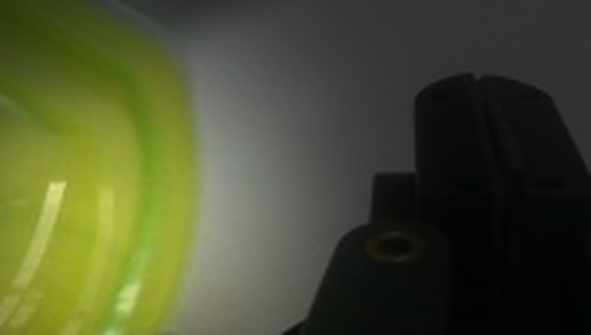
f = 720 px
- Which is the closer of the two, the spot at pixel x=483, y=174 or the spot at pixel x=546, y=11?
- The spot at pixel x=483, y=174.
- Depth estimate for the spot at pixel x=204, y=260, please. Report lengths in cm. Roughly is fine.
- 17 centimeters.
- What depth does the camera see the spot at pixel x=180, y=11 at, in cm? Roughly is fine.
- 20 centimeters.
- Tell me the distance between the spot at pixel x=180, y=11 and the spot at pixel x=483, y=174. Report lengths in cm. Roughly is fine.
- 13 centimeters.
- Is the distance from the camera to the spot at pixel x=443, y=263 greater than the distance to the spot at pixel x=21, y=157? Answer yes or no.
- No.
